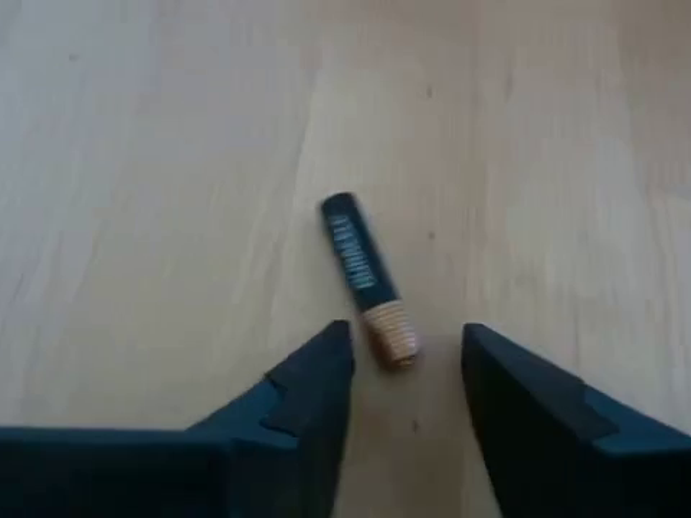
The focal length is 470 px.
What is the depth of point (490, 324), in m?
0.095
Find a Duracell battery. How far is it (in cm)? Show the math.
Location: (379, 302)
Edges: (333, 196), (405, 366)
Apparent size = √((405 − 333)² + (366 − 196)²) = 185 px
Real size ≈ 3.7 cm
Depth = focal length × real size ÷ apparent size = 470 × 3.7 ÷ 185 = 9.4 cm
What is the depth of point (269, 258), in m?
0.096
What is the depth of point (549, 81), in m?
0.117
